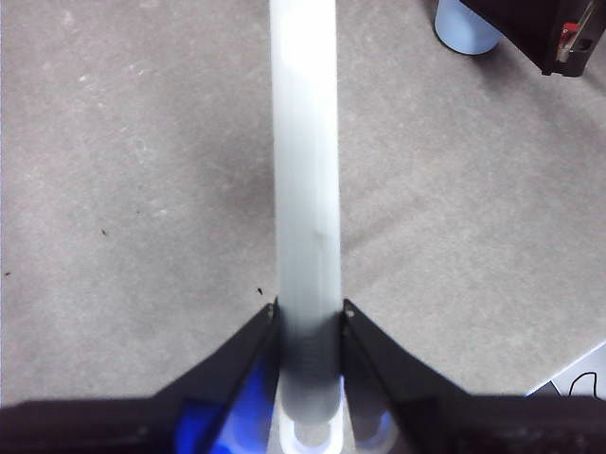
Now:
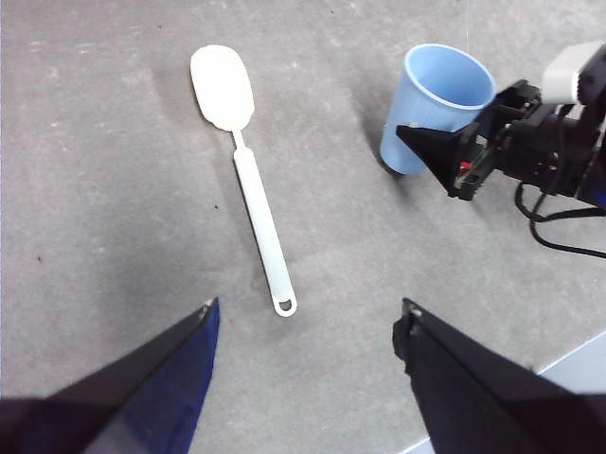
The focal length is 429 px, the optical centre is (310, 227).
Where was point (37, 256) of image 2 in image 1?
[101, 230]
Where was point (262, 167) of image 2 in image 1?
hidden
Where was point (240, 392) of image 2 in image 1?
hidden
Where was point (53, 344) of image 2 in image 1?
[139, 319]
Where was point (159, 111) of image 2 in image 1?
[189, 34]
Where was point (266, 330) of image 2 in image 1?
[355, 273]
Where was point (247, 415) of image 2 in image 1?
hidden
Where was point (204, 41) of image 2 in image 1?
out of view
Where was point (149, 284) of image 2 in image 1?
[219, 241]
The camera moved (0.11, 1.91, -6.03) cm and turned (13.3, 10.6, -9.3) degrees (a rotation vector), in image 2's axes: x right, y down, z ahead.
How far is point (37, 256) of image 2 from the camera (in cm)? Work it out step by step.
In image 1: (101, 230)
Lens distortion: small
Corrected for the turn = (101, 230) rotated by (-13.3, -10.6, 9.3) degrees = (-20, 292)
Parallax in x = -20 − 37 = -57 px
Pixels from centre = -20 − 310 = -330 px
Depth = (focal length × move right − pixels from centre × move ahead) / parallax = (429 × 0.11 − (-330) × (-6.03)) / (-57) = (47.19 − 1989.9) / (-57) = -1942.71 / (-57) = 34.1 cm
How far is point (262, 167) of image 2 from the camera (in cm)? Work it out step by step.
In image 1: hidden, so can't triangulate
Depth ≈ 43.1 cm
